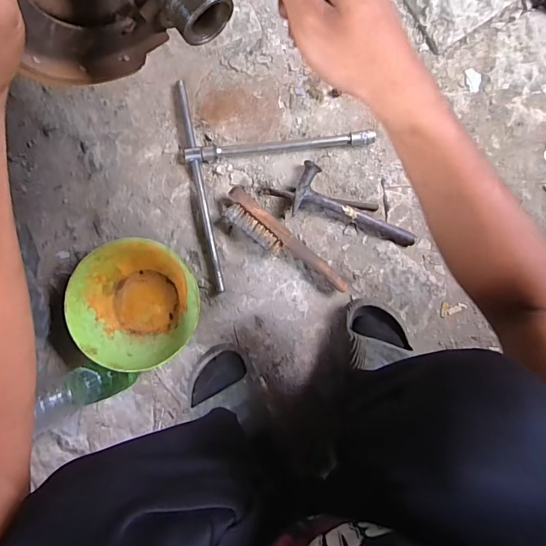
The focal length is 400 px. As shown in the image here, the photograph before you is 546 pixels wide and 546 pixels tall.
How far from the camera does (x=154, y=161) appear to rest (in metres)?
0.65

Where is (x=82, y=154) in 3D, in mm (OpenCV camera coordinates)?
(-311, -193, 651)

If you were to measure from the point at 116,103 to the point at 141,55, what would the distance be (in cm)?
29.6

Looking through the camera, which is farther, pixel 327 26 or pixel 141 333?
pixel 141 333

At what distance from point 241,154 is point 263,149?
4.0 cm

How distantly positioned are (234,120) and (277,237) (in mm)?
206

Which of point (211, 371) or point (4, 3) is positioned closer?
point (4, 3)

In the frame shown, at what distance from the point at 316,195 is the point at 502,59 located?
373mm

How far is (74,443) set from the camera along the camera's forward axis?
0.67 metres

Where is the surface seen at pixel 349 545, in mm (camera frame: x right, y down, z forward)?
(48, 172, 254)

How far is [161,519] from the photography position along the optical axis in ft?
0.80

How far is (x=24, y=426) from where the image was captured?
0.30 m

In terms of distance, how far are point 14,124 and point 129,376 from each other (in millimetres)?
451

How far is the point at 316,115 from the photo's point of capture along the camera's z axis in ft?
2.17

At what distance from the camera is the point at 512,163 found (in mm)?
648

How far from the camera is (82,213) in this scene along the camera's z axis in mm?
663

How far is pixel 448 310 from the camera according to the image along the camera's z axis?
65.1cm

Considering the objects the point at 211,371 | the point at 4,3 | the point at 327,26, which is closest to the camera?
the point at 4,3

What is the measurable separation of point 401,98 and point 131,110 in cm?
51.0

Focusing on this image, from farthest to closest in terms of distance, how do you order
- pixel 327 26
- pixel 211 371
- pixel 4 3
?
pixel 211 371 → pixel 327 26 → pixel 4 3

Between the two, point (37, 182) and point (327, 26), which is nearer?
point (327, 26)

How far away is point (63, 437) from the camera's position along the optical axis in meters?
0.68

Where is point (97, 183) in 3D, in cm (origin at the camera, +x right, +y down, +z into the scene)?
(-28.8, -14.7, 65.6)
